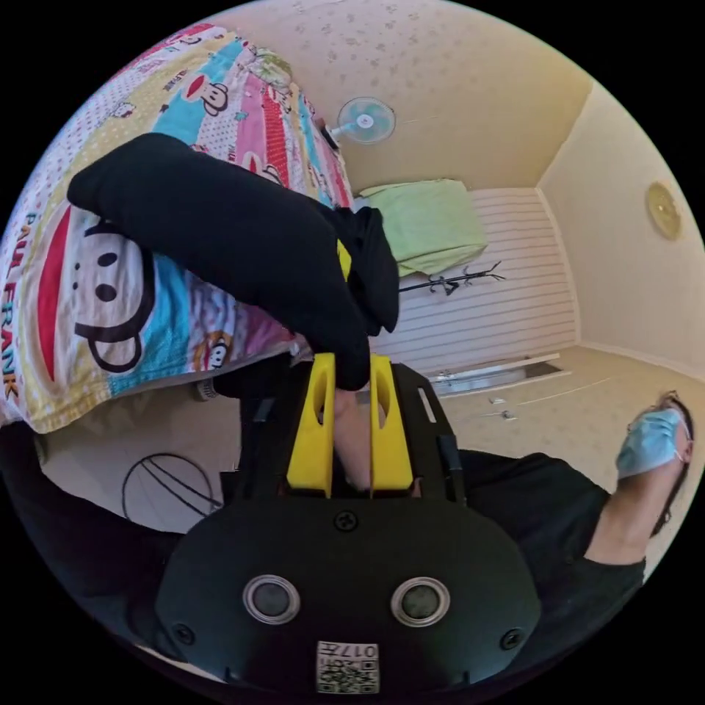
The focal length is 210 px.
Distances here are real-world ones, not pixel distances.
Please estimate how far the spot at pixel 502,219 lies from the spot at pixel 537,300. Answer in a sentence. The distance separating the spot at pixel 502,219 and the spot at pixel 537,300 is roughly 1.13 m.
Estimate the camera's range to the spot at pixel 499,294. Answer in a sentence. The camera is separated from the spot at pixel 499,294 by 2.14 m.
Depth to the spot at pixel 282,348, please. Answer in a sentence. The picture puts the spot at pixel 282,348 at a depth of 0.48 m.
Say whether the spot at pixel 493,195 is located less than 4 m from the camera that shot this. Yes
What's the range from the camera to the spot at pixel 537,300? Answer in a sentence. The spot at pixel 537,300 has a depth from the camera of 1.97 m.
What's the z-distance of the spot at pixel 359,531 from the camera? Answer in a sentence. Along the camera's viewing axis, the spot at pixel 359,531 is 0.04 m out.
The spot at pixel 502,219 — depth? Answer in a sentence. In this image, the depth of the spot at pixel 502,219 is roughly 1.88 m.
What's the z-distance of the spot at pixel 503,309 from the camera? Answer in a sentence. In this image, the depth of the spot at pixel 503,309 is roughly 2.16 m.
